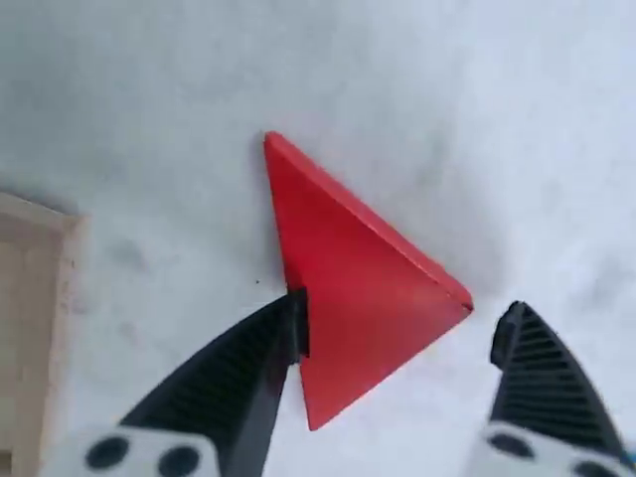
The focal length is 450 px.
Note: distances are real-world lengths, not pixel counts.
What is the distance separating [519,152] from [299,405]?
10.5 cm

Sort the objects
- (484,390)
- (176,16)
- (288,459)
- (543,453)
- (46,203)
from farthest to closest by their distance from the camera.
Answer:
(288,459) > (484,390) > (46,203) > (176,16) > (543,453)

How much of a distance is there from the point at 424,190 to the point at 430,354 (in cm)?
5.5

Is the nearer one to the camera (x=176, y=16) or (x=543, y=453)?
(x=543, y=453)

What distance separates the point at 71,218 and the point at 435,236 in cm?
9.5

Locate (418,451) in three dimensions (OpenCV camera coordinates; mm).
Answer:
(31, 75, 159)

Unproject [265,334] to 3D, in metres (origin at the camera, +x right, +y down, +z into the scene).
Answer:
(-0.015, 0.023, 0.107)

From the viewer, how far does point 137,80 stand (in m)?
0.104

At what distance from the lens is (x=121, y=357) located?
0.145 meters

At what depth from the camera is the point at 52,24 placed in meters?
0.098

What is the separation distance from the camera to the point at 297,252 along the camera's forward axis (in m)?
0.115

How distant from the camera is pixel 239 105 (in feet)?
0.345

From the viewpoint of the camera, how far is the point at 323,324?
0.124 metres

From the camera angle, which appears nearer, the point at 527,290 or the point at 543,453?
the point at 543,453

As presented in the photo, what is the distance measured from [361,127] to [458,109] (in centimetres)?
2.3

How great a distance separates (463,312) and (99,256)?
0.332 feet

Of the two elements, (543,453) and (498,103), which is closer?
(543,453)

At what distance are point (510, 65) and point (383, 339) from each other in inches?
2.93

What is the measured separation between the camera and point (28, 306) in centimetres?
12.9

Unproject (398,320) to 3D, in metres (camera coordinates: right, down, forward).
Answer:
(0.019, 0.022, 0.120)

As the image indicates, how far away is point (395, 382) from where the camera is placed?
0.144m

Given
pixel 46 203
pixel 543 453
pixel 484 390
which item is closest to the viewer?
pixel 543 453

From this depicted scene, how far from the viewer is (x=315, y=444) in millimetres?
160
